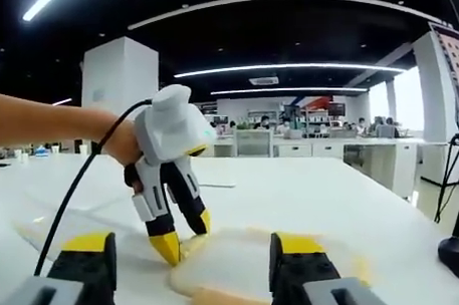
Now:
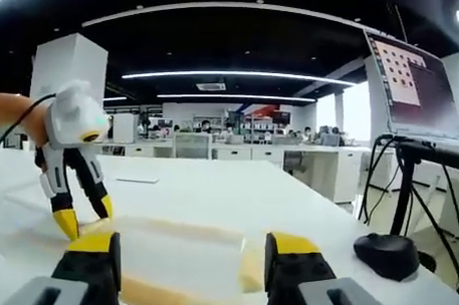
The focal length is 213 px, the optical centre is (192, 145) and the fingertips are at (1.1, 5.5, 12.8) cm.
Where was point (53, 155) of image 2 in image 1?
[149, 172]
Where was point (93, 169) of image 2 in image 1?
[190, 182]
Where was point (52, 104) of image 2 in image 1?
[144, 115]
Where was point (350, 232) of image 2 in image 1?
[427, 234]
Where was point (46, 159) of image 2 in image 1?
[141, 177]
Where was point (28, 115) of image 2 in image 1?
[116, 128]
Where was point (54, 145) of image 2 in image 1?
[151, 161]
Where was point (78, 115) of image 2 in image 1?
[185, 128]
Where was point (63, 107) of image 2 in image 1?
[165, 119]
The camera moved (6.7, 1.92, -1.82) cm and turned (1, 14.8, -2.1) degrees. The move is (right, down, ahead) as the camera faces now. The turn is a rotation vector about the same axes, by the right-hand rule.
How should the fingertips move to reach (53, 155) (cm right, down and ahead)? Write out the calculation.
Same point in image 1: (149, 172)
Lens distortion: too large to triangulate
Estimated depth ≈ 22.9 cm
Right of the camera ≈ -17.7 cm
Down from the camera ≈ 1.3 cm
From the fingertips = (right, down, depth) − fingertips = (-17.7, 1.3, 22.9) − (1.1, 5.5, 12.8) = (-18.8, -4.2, 10.1) cm
Between the fingers? no
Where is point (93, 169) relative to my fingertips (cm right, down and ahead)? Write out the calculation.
Same point in image 1: (190, 182)
Lens distortion: too large to triangulate
Estimated depth ≈ 29.0 cm
Right of the camera ≈ -14.6 cm
Down from the camera ≈ 3.5 cm
From the fingertips = (right, down, depth) − fingertips = (-14.6, 3.5, 29.0) − (1.1, 5.5, 12.8) = (-15.7, -2.0, 16.2) cm
Between the fingers? no
